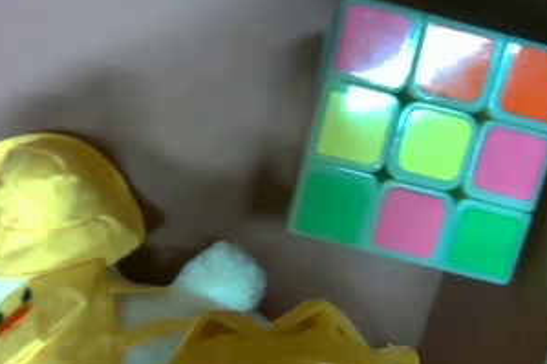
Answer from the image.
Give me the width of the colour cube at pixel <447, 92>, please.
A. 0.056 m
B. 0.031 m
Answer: A. 0.056 m
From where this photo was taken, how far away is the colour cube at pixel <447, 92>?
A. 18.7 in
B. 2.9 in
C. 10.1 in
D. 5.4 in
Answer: D. 5.4 in
